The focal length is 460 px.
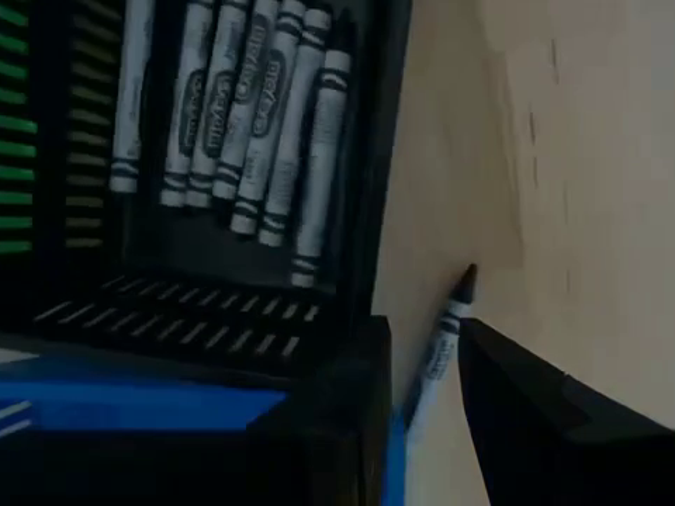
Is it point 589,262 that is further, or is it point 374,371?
point 589,262

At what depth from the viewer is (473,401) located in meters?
0.090

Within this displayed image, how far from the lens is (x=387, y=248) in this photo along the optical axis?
0.159 meters

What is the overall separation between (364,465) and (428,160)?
4.41 inches

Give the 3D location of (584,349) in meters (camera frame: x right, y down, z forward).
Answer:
(0.085, 0.033, 0.150)

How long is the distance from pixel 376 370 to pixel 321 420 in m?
0.019

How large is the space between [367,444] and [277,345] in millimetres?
63

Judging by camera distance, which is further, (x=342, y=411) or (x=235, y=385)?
(x=235, y=385)

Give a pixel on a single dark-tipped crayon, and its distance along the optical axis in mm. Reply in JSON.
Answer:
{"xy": [440, 349], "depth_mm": 158}

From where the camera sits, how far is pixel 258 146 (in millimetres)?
149

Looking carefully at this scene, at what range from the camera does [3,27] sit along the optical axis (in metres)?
0.129

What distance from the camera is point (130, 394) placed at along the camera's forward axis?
114 millimetres

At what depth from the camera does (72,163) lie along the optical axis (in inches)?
6.06

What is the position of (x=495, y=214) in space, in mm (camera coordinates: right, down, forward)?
(54, -13, 152)

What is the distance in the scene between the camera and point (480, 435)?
0.086 m

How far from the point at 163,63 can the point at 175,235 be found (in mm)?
58

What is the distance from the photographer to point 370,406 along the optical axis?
2.64 inches
